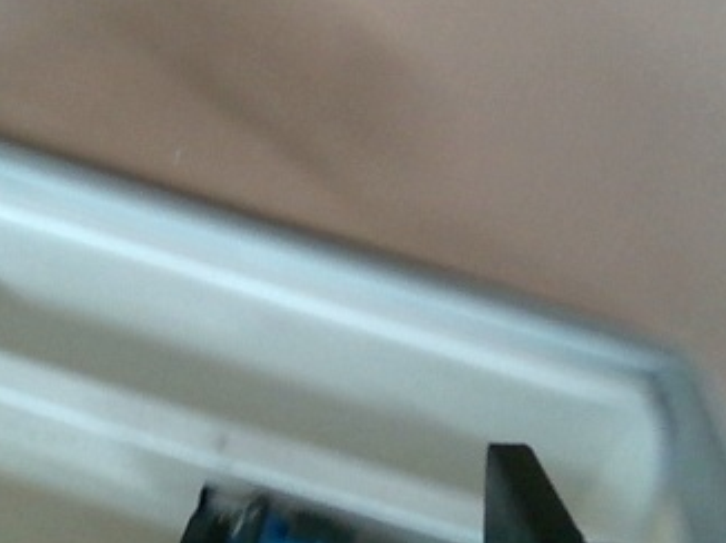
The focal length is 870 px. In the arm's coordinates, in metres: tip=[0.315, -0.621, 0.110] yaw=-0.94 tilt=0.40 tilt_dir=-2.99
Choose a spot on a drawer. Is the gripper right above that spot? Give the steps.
Drawer: at (123, 359)
Going straight down, the gripper lands at: (323, 204)
Error right in the image: about -0.060 m
Error up in the image: about -0.047 m
Image right, in the arm's axes = (cos(yaw), sin(yaw)) = (cos(-0.94), sin(-0.94)) = (0.590, -0.808)
Image up, in the arm's axes = (-sin(yaw), cos(yaw)) = (0.808, 0.590)
Move = error right * image right + error up * image up = -0.060 * (0.590, -0.808) + (-0.047) * (0.808, 0.590) = (-0.073, 0.021) m
Goal = tip + move = (0.315, -0.621) + (-0.073, 0.021) = (0.242, -0.600) m
Length of the move = sqrt((-0.073)^2 + 0.021^2) = 0.076 m
Lined up (within 0.02 m)? 0.076 >= 0.02, so no
